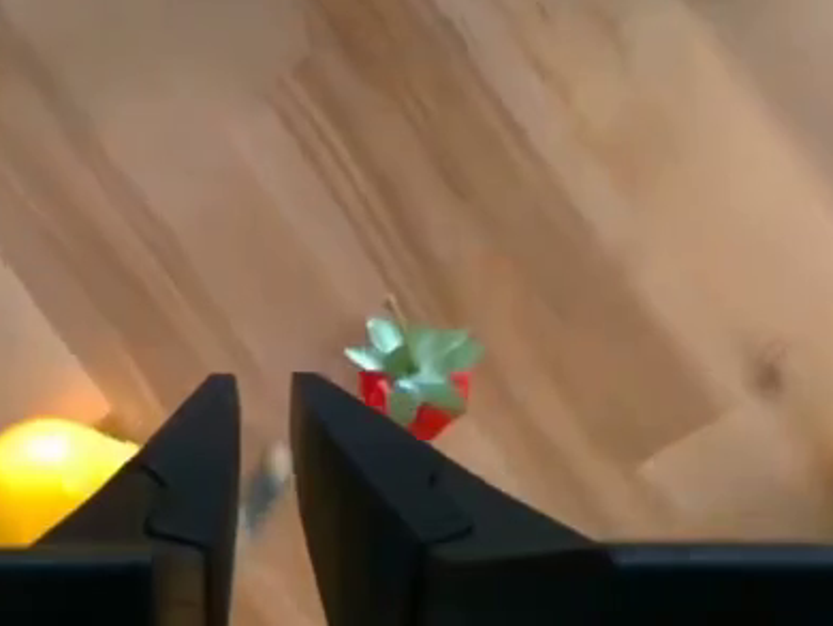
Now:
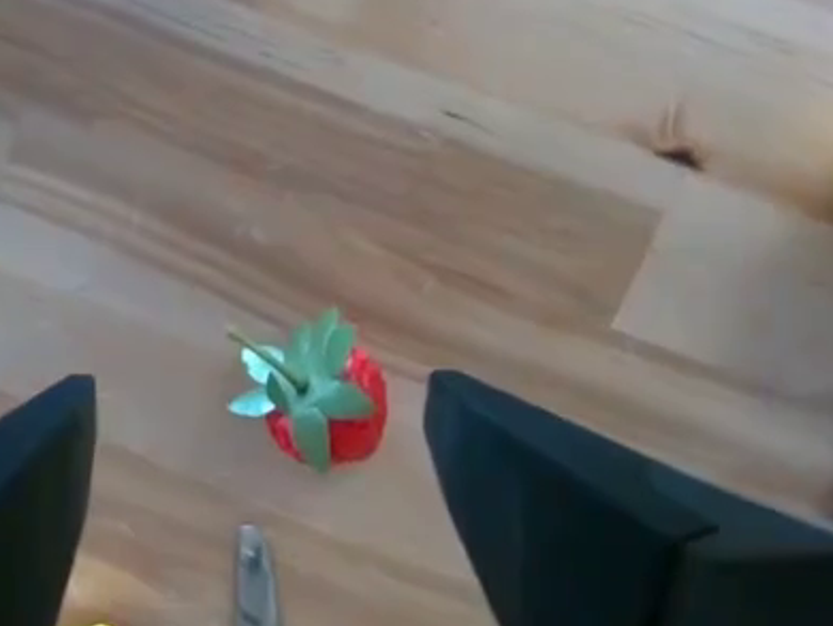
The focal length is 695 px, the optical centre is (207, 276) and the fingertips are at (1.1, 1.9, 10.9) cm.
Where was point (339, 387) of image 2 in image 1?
[443, 384]
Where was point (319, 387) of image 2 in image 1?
[427, 376]
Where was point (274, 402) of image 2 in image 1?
[385, 366]
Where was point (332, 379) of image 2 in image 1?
[440, 376]
